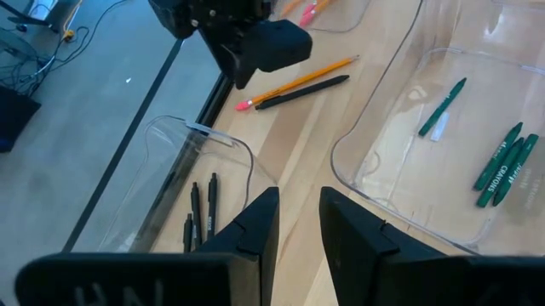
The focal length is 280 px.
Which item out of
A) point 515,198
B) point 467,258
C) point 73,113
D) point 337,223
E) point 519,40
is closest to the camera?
point 467,258

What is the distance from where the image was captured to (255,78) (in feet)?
1.500

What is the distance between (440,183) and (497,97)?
0.125 metres

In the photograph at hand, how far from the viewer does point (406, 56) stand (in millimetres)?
379

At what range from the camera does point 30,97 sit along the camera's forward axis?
2246 mm

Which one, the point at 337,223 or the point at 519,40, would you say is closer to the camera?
the point at 337,223

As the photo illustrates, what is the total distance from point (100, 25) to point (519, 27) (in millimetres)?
2792

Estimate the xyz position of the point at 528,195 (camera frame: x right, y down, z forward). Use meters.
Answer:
(0.263, 0.040, 0.283)

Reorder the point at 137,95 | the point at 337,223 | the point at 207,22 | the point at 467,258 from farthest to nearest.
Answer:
the point at 137,95 > the point at 207,22 > the point at 337,223 > the point at 467,258

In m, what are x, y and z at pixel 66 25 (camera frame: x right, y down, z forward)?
(-1.892, -1.196, 2.479)

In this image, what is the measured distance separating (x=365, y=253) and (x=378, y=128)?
0.324 meters

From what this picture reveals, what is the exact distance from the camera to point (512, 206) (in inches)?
11.18

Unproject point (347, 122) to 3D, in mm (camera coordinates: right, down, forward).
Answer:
(100, -46, 378)

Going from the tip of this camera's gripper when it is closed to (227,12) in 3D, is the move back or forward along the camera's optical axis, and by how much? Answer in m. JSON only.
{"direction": "forward", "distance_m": 0.157}

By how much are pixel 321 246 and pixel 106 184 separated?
170.0 cm

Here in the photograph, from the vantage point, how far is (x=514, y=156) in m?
0.292

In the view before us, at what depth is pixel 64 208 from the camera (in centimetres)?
171.0

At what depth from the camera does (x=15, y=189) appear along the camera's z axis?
1.934 metres

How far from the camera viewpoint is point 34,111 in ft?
7.195

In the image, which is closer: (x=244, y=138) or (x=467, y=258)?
(x=467, y=258)

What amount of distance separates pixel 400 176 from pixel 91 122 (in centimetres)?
213.5

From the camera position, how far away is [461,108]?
33.3 centimetres

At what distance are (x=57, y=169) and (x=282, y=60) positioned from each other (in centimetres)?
218.6

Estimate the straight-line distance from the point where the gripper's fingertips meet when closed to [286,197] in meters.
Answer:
0.267

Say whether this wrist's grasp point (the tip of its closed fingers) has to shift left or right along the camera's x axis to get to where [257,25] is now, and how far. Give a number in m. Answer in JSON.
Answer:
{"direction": "left", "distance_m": 0.027}

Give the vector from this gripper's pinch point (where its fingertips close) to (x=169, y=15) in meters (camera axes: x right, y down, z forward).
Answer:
(-0.105, -0.146, 0.136)

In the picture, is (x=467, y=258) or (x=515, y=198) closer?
(x=467, y=258)
